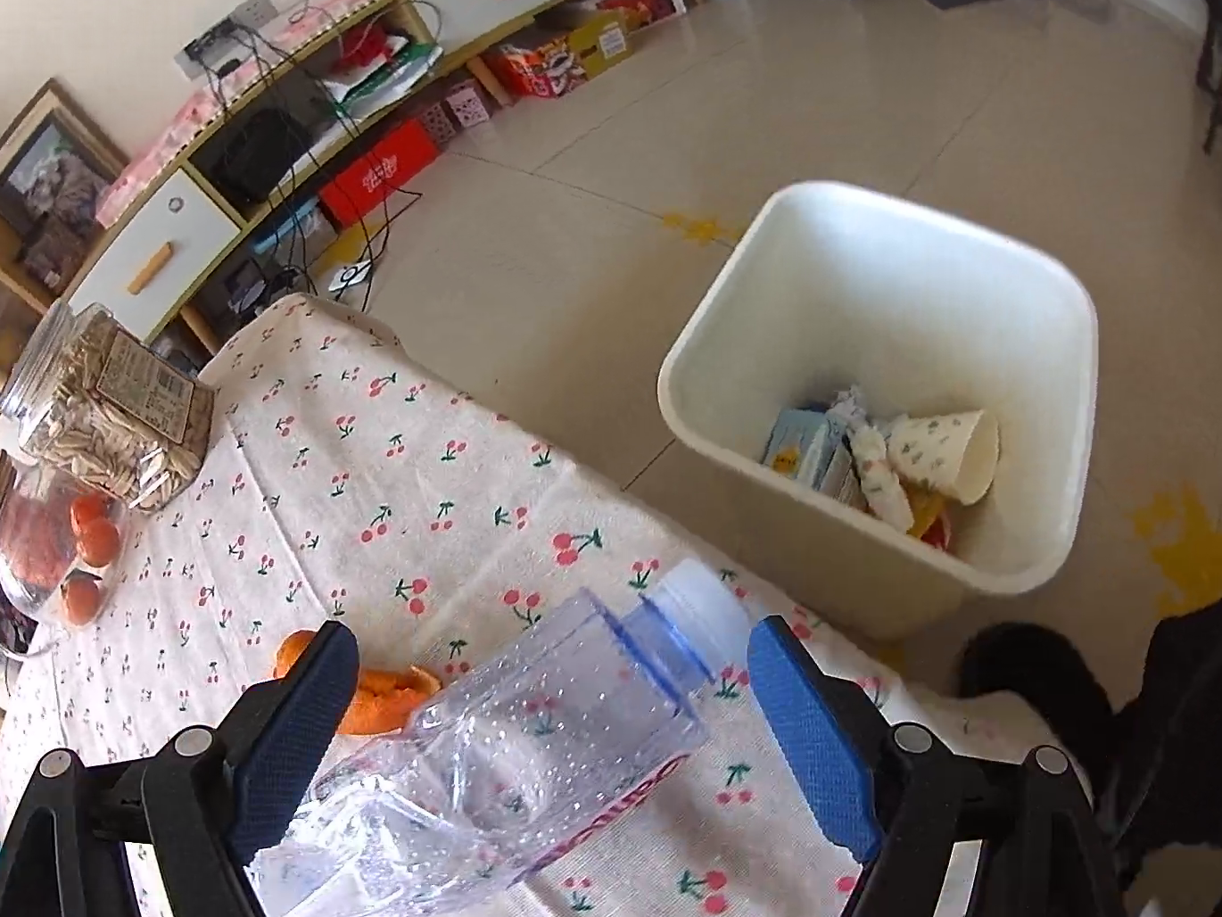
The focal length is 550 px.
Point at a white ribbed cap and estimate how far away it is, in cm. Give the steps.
Pixel: (699, 607)
Endpoints: (682, 635), (735, 595)
Apparent size = √((735 − 682)² + (635 − 595)²) = 66 px
Real size ≈ 1.7 cm
Distance from the camera = focal length × real size / apparent size = 550 × 1.7 / 66 = 14.2 cm
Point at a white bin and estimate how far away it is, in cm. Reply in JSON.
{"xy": [843, 285], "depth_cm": 34.8}
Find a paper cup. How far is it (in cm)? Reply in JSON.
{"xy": [947, 453], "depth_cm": 32.3}
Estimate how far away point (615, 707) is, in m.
0.127
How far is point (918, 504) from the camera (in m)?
0.360
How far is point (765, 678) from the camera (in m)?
0.098
